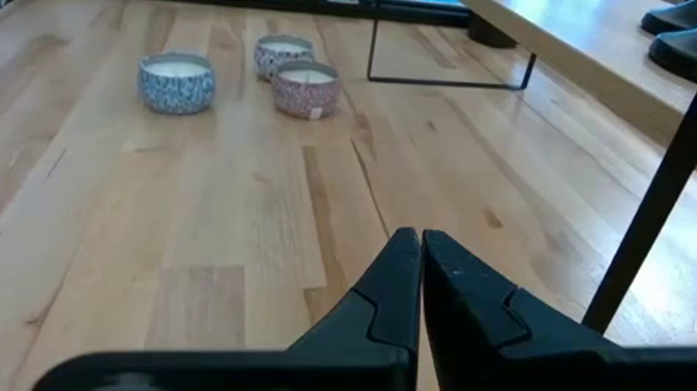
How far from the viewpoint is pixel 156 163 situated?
0.341 metres

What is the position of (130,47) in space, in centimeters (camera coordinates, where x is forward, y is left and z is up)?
(51.7, 23.2, 15.9)

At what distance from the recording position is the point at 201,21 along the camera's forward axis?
2.040 ft

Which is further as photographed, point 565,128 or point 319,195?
point 565,128

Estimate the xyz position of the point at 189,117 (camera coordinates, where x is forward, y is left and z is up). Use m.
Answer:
(0.404, 0.132, 0.066)

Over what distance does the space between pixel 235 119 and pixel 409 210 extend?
17.6 centimetres

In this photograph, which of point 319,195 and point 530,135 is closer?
point 319,195

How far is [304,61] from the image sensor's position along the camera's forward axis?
0.458 m

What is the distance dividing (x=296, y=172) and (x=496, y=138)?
0.664ft

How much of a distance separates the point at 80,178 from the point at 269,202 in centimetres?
12.2

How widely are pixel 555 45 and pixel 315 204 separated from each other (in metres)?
0.182

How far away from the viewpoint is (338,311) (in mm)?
70

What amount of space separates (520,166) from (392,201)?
0.138 metres

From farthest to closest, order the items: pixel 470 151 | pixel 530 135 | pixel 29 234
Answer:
pixel 530 135 > pixel 470 151 > pixel 29 234

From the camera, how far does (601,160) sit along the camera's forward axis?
16.81 inches

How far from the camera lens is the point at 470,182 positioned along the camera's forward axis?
36.9 cm

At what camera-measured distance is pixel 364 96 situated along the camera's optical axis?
1.595 feet

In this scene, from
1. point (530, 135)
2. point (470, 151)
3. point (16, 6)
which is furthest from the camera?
point (16, 6)

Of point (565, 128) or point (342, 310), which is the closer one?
point (342, 310)

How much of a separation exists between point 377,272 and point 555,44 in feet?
0.539

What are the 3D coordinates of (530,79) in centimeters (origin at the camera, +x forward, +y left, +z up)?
(59.8, -23.8, 15.2)

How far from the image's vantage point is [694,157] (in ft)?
0.435

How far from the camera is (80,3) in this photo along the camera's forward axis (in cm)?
61.6
